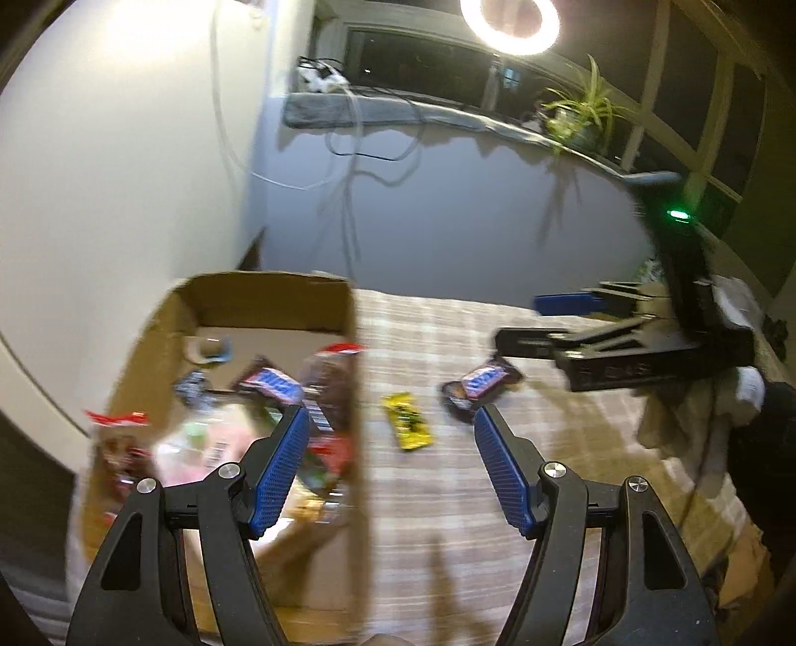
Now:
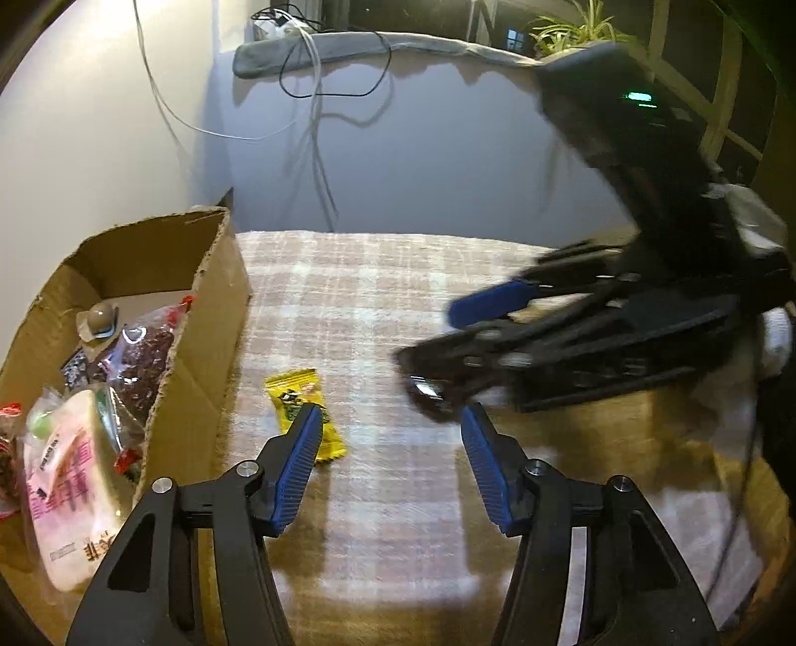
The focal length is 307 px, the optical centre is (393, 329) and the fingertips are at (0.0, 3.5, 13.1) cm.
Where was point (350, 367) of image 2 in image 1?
[429, 391]
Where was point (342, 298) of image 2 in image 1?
[415, 346]
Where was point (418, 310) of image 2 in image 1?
[464, 356]
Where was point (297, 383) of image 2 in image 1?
[399, 401]
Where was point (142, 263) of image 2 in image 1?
[253, 304]
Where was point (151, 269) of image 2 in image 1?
[261, 310]
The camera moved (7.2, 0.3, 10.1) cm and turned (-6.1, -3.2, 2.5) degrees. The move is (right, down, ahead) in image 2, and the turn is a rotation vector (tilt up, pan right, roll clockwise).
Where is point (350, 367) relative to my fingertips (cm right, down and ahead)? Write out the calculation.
In image 1: (429, 391)
Lens distortion: small
Corrected for the turn = (429, 391) rotated by (6.1, 3.2, -2.5) degrees = (448, 356)
Shift in x = 448 − 350 = 98 px
Pixels from centre = 448 − 393 = 55 px
Depth = (focal length × move right − pixels from centre × move ahead) / shift = (307 × 7.2 − 55 × 10.1) / 98 = (2210.4 − 555.5) / 98 = 1654.9 / 98 = 16.9 cm
Right of the camera = (x − centre x) × depth / focal length = (350 − 393) × 16.9 / 307 = -2.4 cm
Down from the camera = (y − centre y) × depth / focal length = (367 − 329) × 16.9 / 307 = 2.1 cm
From the fingertips = (right, down, depth) − fingertips = (-2.4, 2.1, 16.9) − (0.0, 3.5, 13.1) = (-2.4, -1.4, 3.8) cm
Between the fingers? no
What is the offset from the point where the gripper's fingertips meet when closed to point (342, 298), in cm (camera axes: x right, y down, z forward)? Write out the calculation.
In image 1: (415, 346)
Lens distortion: small
Corrected for the turn = (415, 346) rotated by (6.1, 3.2, -2.5) degrees = (432, 312)
Shift in x = 432 − 342 = 90 px
Pixels from centre = 432 − 393 = 39 px
Depth = (focal length × move right − pixels from centre × move ahead) / shift = (307 × 7.2 − 39 × 10.1) / 90 = (2210.4 − 393.9) / 90 = 1816.5 / 90 = 20.2 cm
Right of the camera = (x − centre x) × depth / focal length = (342 − 393) × 20.2 / 307 = -3.4 cm
Down from the camera = (y − centre y) × depth / focal length = (298 − 329) × 20.2 / 307 = -2.0 cm
From the fingertips = (right, down, depth) − fingertips = (-3.4, -2.0, 20.2) − (0.0, 3.5, 13.1) = (-3.4, -5.5, 7.1) cm
Between the fingers? no
